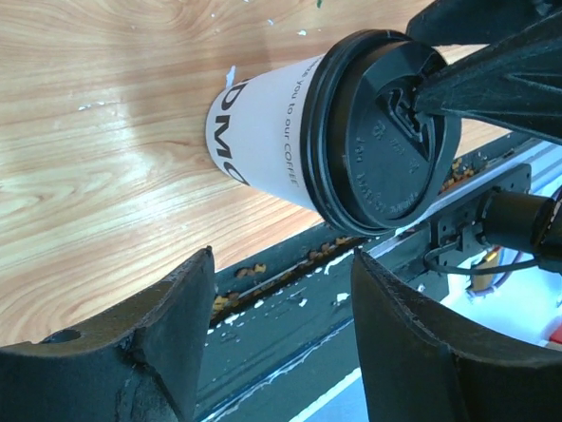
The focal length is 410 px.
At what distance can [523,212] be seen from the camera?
0.415 metres

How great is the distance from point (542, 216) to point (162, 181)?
1.214 ft

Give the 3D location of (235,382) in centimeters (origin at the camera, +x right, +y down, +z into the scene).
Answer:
(-3.3, 12.6, 30.1)

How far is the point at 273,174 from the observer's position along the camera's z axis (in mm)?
185

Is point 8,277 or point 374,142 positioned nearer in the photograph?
point 374,142

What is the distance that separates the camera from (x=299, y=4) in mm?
271

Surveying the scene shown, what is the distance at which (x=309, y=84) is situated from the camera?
0.160 metres

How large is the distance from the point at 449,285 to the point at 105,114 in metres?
0.394

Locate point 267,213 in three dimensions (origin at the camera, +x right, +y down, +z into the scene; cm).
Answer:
(-1.0, 0.2, 28.9)

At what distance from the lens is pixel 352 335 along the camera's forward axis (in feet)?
1.204

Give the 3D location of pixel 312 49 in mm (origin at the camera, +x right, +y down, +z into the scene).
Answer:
(22, -112, 284)

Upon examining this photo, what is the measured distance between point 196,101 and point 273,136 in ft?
0.286

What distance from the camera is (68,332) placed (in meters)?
0.078

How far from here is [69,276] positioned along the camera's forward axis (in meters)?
0.219

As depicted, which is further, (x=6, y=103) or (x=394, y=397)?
(x=6, y=103)

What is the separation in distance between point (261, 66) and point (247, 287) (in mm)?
161

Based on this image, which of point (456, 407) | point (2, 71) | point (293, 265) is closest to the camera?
point (456, 407)

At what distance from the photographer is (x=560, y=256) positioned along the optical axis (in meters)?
0.377

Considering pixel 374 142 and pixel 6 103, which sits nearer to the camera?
pixel 374 142

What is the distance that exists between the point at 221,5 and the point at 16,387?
9.46 inches

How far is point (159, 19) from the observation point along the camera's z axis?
0.221 m

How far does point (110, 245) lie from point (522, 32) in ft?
0.709

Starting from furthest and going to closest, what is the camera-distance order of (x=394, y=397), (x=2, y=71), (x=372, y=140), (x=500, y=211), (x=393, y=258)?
(x=500, y=211) > (x=393, y=258) > (x=2, y=71) > (x=372, y=140) > (x=394, y=397)
